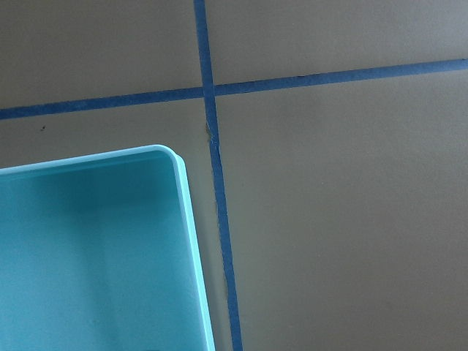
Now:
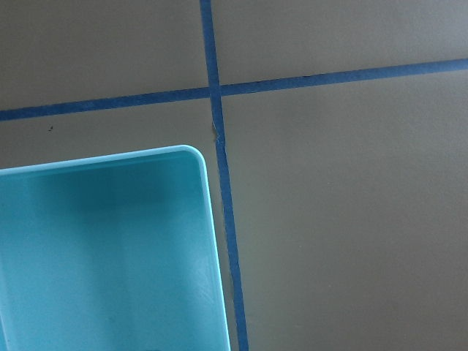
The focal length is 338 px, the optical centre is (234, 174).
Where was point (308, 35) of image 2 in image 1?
[302, 35]
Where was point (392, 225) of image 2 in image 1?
[386, 225]
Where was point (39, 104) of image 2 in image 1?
[30, 104]
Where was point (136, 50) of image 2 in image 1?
[129, 49]
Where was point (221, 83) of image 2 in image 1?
[215, 83]
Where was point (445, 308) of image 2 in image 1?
[438, 308]
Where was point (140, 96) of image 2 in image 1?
[133, 96]
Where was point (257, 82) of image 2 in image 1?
[251, 82]
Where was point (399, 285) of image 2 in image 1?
[393, 285]
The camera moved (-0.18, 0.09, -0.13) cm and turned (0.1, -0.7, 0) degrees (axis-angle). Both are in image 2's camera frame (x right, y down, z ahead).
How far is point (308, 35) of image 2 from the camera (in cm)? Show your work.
Match in image 1: (302, 35)
Lens distortion: small
Without the rotation = (302, 35) rotated by (-0.1, 0.7, 0) degrees = (306, 35)
Parallax in x = 306 - 308 = -2 px, too small to triangulate
Estimated depth ≈ 32.4 cm
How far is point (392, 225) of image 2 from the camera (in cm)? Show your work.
Match in image 1: (386, 225)
Lens distortion: small
Without the rotation = (386, 225) rotated by (-0.1, 0.7, 0) degrees = (391, 226)
Parallax in x = 391 - 392 = -1 px, too small to triangulate
Estimated depth ≈ 34.4 cm
